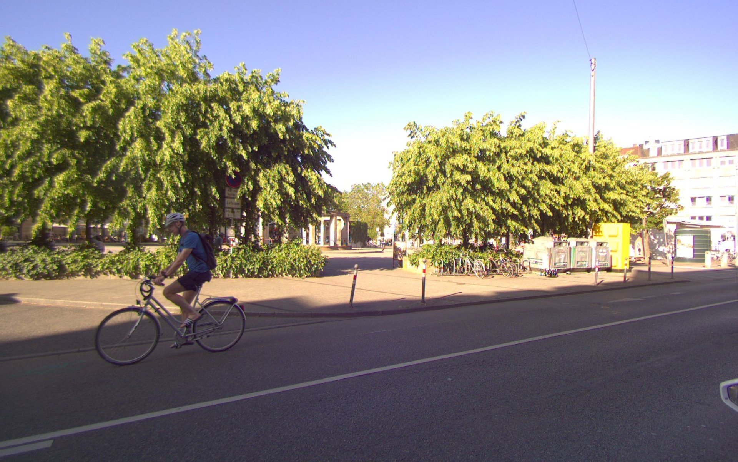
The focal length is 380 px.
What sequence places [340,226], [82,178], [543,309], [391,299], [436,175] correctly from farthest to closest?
[340,226] → [436,175] → [82,178] → [391,299] → [543,309]

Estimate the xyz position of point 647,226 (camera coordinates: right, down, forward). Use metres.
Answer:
(26.91, -0.65, 36.99)

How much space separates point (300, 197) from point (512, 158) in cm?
966

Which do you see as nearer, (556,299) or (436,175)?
(556,299)

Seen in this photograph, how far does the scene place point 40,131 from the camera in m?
10.9

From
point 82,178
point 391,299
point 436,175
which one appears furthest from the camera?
point 436,175

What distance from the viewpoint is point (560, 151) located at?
737 inches

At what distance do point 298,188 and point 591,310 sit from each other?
995 cm

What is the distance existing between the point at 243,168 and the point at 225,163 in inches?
28.5

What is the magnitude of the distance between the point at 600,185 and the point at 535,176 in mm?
5006

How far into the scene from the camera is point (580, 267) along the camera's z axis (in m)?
18.2

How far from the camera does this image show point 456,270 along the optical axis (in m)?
15.9

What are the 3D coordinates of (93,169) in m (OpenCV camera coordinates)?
(-8.80, -1.96, 11.97)

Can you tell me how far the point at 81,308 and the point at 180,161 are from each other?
5529 mm

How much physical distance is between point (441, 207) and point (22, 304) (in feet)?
48.2

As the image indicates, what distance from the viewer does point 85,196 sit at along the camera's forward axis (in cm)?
1131

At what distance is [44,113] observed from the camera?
438 inches

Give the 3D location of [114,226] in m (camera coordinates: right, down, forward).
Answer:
(-7.95, -0.20, 11.69)

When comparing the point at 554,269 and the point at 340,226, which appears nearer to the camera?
the point at 554,269

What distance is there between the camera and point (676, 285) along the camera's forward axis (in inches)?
520

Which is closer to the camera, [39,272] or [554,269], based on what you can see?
[39,272]

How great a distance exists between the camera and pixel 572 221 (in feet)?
65.8

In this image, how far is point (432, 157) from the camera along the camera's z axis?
15.3 metres
